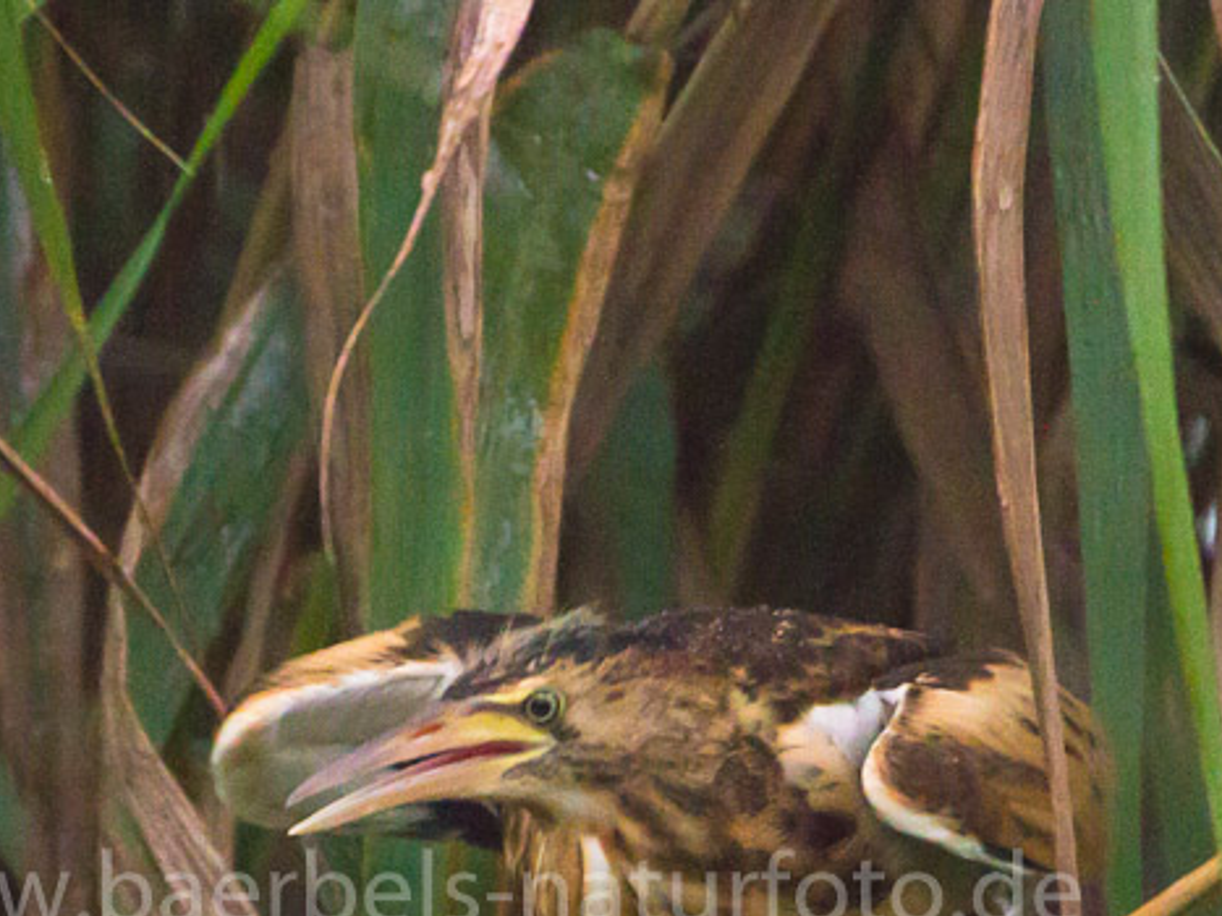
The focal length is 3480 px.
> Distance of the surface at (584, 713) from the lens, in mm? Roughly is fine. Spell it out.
Nine hundred fifty-eight millimetres.
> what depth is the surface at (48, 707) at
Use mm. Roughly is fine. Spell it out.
Nine hundred forty-two millimetres.
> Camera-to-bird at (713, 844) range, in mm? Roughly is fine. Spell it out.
Nine hundred ninety-two millimetres.
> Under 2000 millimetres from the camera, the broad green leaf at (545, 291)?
Yes.
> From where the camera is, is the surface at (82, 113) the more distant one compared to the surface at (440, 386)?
Yes.
